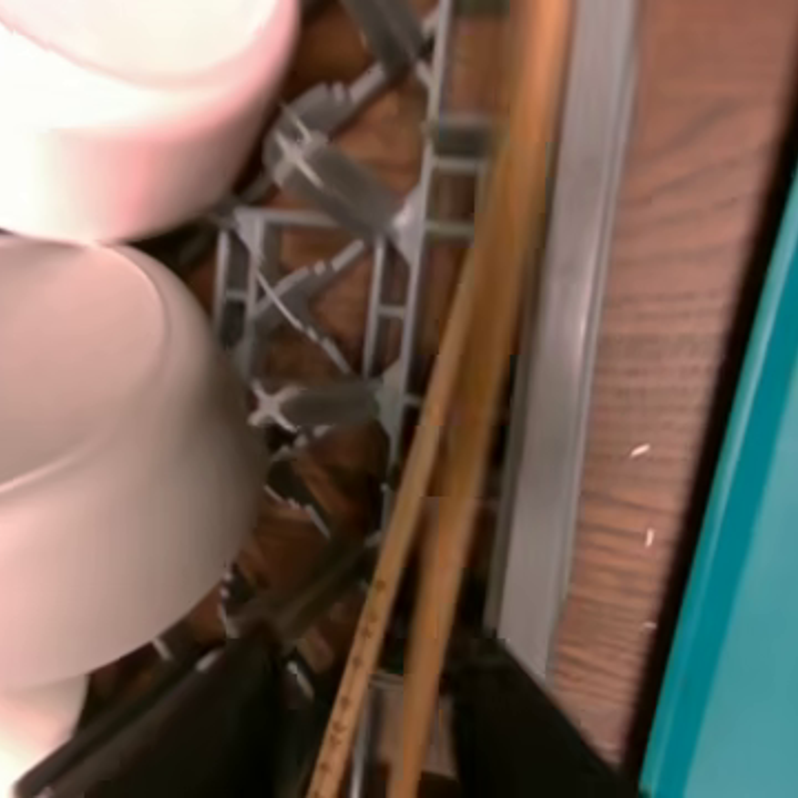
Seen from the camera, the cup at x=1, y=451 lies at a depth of 5.5 inches.
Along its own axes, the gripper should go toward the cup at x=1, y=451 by 2.8 inches left and 0.1 inches up.
